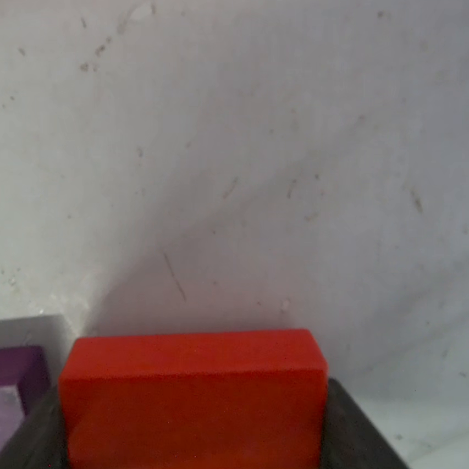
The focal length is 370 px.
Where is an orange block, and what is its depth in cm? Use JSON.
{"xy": [185, 406], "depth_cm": 8.4}
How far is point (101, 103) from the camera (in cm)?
9.0
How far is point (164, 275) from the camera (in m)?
0.099
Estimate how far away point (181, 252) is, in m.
0.097
